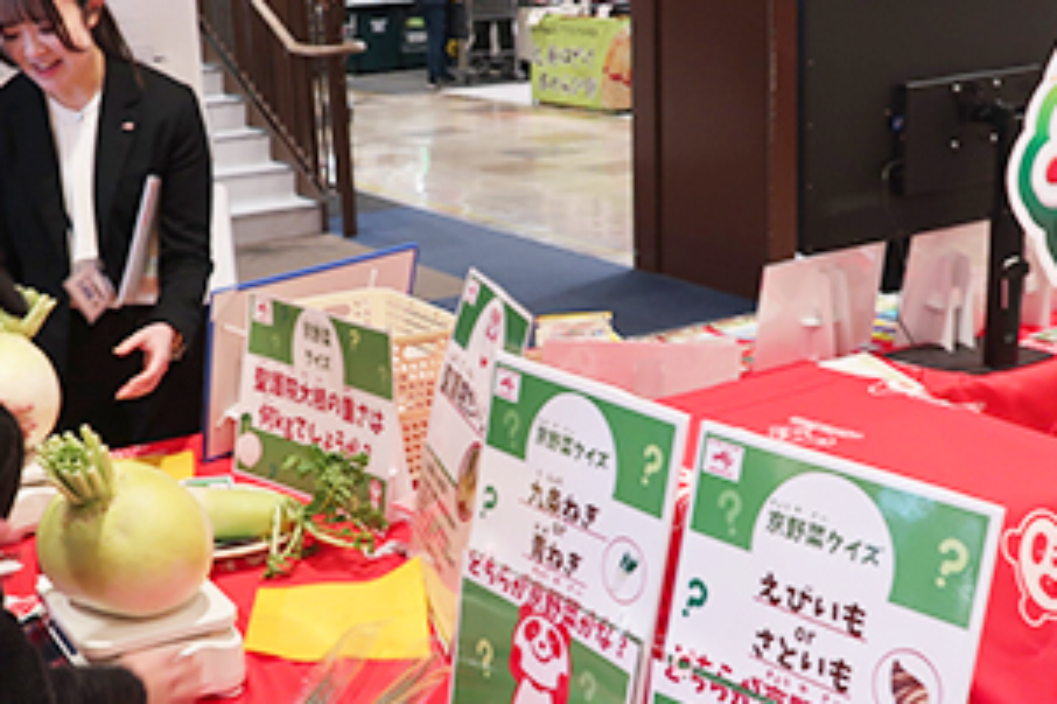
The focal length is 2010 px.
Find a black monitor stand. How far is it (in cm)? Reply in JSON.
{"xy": [974, 155], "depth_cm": 265.9}
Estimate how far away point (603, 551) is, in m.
1.835
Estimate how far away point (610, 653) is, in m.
1.825
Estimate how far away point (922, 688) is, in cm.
158.4
